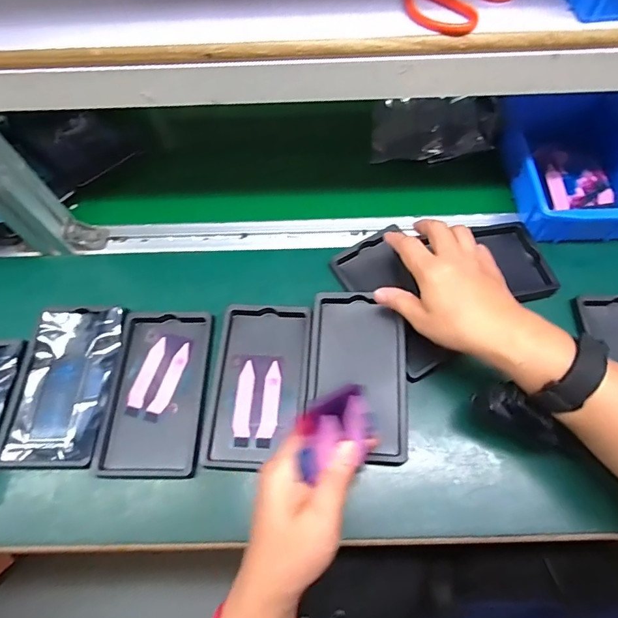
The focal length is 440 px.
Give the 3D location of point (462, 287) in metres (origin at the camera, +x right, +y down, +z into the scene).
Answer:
(0.126, -0.018, 0.354)

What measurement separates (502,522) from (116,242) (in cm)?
49.8

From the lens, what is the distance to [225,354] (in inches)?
18.03

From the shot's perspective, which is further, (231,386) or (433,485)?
(231,386)

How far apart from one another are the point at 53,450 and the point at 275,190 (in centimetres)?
53.3

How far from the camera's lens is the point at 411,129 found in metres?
0.576

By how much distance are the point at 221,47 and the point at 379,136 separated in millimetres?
302

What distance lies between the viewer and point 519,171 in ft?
1.630

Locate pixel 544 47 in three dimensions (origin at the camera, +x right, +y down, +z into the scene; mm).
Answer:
(186, -206, 324)

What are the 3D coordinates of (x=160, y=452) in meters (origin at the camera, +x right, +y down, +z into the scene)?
(-0.135, 0.130, 0.419)

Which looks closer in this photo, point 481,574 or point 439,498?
point 439,498

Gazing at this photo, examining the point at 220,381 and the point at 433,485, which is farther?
the point at 220,381

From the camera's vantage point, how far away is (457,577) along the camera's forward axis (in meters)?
0.464

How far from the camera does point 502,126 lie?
531mm

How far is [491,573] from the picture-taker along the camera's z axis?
0.463 meters

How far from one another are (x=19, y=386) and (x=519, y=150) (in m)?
0.601

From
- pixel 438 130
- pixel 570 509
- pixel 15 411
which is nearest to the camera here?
pixel 570 509

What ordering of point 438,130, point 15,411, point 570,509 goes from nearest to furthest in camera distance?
1. point 570,509
2. point 15,411
3. point 438,130

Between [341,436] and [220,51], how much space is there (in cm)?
30.7

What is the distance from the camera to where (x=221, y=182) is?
82.1 cm

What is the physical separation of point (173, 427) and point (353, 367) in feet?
0.591

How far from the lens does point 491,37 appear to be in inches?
12.70

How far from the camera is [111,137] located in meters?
0.568
